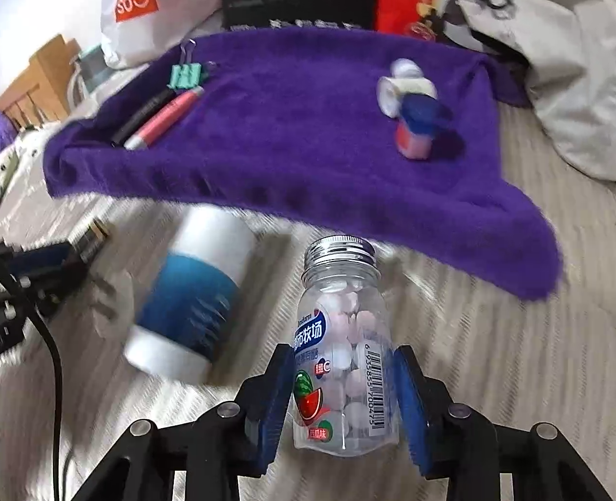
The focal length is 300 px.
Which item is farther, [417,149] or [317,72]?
[317,72]

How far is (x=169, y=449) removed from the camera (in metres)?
0.062

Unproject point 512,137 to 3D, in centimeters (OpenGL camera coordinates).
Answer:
(16.0, 9.6, -18.9)

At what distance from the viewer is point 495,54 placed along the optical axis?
22.0cm

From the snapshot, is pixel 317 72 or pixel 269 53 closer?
pixel 317 72

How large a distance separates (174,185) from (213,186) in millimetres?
31

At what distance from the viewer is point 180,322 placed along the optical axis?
104 mm

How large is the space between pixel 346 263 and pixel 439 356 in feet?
0.196

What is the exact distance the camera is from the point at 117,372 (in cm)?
12.6

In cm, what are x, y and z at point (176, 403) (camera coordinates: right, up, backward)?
(-6.3, -6.8, -11.6)

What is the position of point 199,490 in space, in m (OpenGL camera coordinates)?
(-0.025, -0.049, -0.045)

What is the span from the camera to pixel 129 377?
0.406 feet

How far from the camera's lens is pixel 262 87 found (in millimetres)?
235

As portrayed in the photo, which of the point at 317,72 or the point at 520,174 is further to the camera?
the point at 317,72

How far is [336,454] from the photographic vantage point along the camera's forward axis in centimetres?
8.1

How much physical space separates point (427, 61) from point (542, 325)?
23.2 centimetres

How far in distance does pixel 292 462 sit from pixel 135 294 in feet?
0.324

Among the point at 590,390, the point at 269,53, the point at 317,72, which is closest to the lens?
the point at 590,390

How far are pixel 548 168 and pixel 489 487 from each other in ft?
0.749

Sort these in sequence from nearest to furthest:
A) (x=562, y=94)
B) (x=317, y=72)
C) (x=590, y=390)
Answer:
(x=590, y=390), (x=562, y=94), (x=317, y=72)

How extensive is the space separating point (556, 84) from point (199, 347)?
0.294 meters

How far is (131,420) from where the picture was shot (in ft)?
0.366

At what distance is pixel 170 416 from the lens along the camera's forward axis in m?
0.113
